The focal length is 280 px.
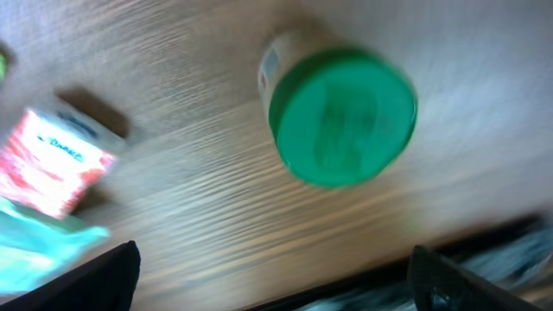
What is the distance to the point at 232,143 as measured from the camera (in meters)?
0.220

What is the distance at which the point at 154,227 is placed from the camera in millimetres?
257

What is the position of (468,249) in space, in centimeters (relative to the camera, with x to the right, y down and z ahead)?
(24.0, 11.7, 34.1)

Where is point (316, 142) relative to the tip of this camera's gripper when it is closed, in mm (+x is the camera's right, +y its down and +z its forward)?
(20, -40, 34)

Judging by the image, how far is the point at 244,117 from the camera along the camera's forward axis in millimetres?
209

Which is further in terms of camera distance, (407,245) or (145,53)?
(407,245)

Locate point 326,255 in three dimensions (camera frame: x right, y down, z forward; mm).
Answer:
(60, 115, 320)

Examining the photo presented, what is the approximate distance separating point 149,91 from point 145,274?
205mm

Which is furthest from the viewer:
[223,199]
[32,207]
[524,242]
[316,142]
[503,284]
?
[503,284]

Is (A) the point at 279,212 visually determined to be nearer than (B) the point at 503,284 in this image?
Yes

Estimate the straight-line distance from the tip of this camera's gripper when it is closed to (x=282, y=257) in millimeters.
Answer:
230

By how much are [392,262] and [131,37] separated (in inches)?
14.22

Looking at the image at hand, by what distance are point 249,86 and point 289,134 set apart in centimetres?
8.5

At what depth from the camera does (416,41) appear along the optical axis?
0.640 ft

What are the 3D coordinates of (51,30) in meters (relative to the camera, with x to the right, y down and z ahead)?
(-0.129, -0.072, 0.161)

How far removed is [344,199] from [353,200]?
11 mm

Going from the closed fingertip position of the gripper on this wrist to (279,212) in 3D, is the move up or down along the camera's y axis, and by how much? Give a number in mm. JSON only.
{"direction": "down", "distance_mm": 21}

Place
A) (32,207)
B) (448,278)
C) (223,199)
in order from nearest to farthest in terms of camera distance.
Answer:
(448,278) < (32,207) < (223,199)

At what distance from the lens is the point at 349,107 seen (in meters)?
0.122

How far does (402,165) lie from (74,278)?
25.5 centimetres

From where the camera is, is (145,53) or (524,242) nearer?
(145,53)

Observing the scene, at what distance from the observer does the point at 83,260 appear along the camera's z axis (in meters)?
0.268

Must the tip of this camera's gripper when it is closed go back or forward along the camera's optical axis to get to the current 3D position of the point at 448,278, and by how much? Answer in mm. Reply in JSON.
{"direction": "back", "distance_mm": 21}

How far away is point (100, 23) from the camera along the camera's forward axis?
0.162 m

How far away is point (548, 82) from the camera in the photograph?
0.757 ft

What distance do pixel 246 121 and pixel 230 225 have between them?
0.112 metres

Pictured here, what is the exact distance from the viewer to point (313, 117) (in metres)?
0.122
